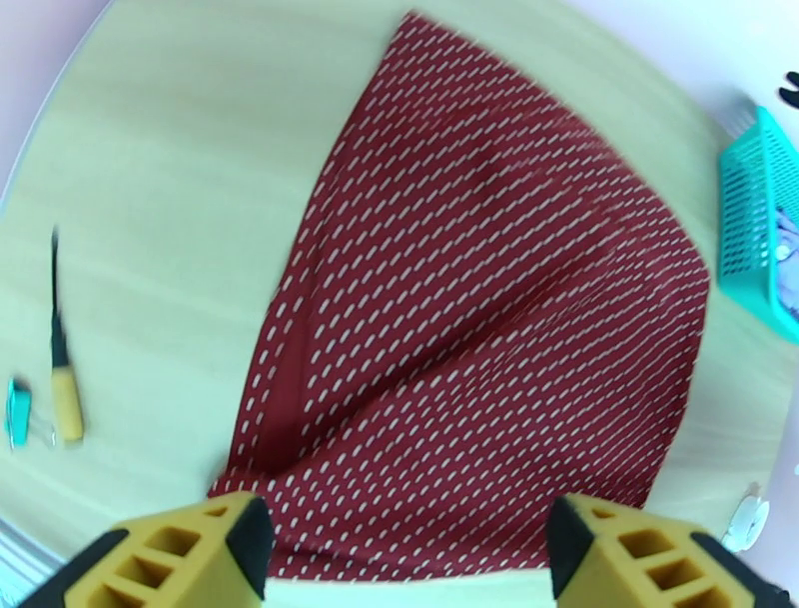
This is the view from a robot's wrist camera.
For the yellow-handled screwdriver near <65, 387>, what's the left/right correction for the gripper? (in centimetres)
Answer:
Left by 24.4 centimetres.
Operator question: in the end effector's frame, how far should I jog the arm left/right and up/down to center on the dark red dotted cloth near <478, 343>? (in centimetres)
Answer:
Right by 5.3 centimetres / down by 7.4 centimetres.
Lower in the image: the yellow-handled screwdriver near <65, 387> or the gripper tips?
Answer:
The gripper tips.
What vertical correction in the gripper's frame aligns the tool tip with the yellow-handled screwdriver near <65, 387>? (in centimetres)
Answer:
Down by 6.2 centimetres.
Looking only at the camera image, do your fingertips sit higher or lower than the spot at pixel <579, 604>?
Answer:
Higher.
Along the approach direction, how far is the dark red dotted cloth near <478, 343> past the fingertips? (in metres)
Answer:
0.200 metres.
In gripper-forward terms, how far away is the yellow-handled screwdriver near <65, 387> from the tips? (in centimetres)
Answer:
11.1 centimetres.
